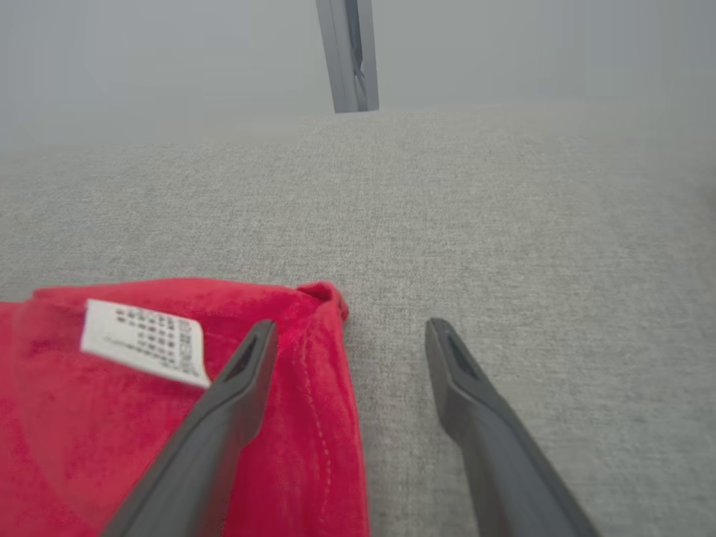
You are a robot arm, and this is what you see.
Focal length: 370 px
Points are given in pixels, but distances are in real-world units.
| distance point (228, 192) to point (253, 38) | 17.3 inches |
| distance point (338, 27) to point (623, 510) | 23.0 inches |
| distance point (415, 78) to point (713, 501) | 22.6 inches |
| deeper of point (372, 215) and point (713, 501) | Point (372, 215) |
| point (623, 510) range from camera | 3.2 inches |
| farther from viewpoint point (415, 78) vs point (228, 192) | Point (415, 78) |
